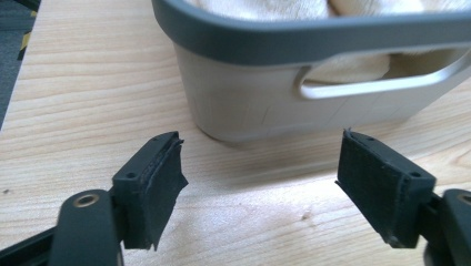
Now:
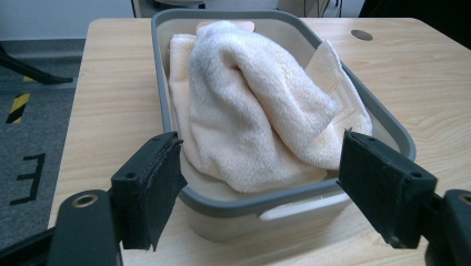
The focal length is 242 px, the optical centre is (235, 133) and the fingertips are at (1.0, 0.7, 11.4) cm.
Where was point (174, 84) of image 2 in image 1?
out of view
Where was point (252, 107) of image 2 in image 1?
out of view
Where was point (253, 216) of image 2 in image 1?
[290, 84]
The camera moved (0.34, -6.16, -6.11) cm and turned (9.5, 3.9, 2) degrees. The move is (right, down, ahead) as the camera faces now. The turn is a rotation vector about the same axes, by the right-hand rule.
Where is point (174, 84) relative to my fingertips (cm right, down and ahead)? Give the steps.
In image 1: out of view, so can't triangulate
Depth by eye ≈ 31.2 cm
Right of the camera = (x - centre x) · depth / focal length = (174 - 235) · 31.2 / 242 = -7.9 cm
Down from the camera = (y - centre y) · depth / focal length = (84 - 133) · 31.2 / 242 = -6.3 cm
Offset = (right, down, depth) - fingertips = (-7.9, -6.3, 31.2) - (1.0, 0.7, 11.4) = (-8.9, -7.0, 19.8) cm
Between the fingers? no
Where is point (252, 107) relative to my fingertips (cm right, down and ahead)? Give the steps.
In image 1: out of view, so can't triangulate
Depth by eye ≈ 18.7 cm
Right of the camera = (x - centre x) · depth / focal length = (252 - 235) · 18.7 / 242 = 1.3 cm
Down from the camera = (y - centre y) · depth / focal length = (107 - 133) · 18.7 / 242 = -2.0 cm
Offset = (right, down, depth) - fingertips = (1.3, -2.0, 18.7) - (1.0, 0.7, 11.4) = (0.3, -2.7, 7.3) cm
Between the fingers? no
